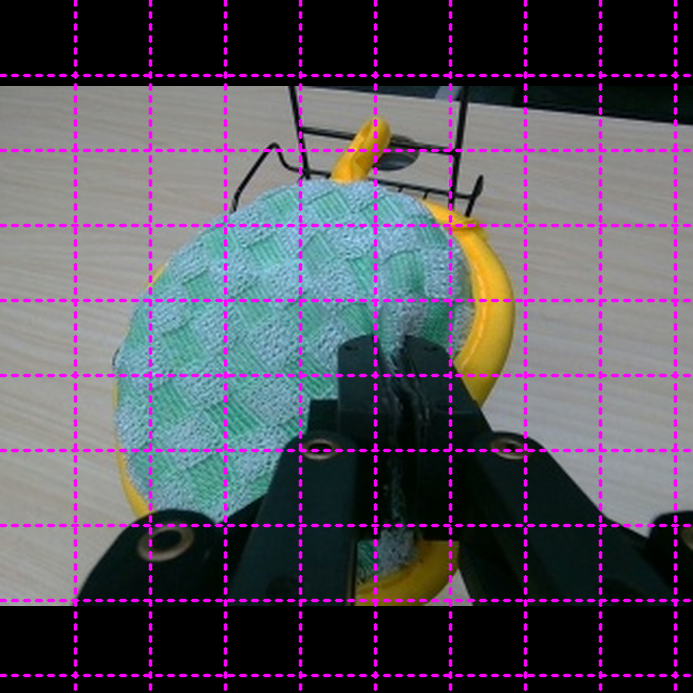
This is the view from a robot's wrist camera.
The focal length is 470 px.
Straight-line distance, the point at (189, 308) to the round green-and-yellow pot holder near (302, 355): 0.04 m.
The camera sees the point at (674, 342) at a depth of 0.27 m.
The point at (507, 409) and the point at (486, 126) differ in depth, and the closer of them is the point at (507, 409).
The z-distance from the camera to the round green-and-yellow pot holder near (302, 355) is 0.11 m.
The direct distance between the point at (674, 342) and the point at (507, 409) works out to 0.11 m.
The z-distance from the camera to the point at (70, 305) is 0.33 m.
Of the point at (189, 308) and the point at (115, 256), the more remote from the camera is the point at (115, 256).
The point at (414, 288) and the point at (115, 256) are 0.31 m apart.
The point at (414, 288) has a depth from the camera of 0.12 m.
